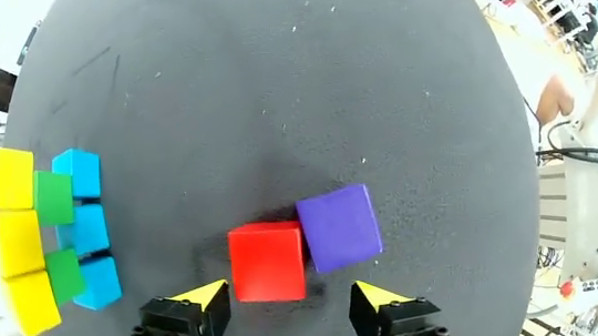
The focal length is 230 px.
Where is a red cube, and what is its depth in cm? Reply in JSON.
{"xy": [264, 250], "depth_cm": 8.7}
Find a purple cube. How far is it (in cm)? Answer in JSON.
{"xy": [340, 227], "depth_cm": 8.8}
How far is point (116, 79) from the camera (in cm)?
12.6
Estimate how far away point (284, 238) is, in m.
0.087
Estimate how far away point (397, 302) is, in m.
0.078
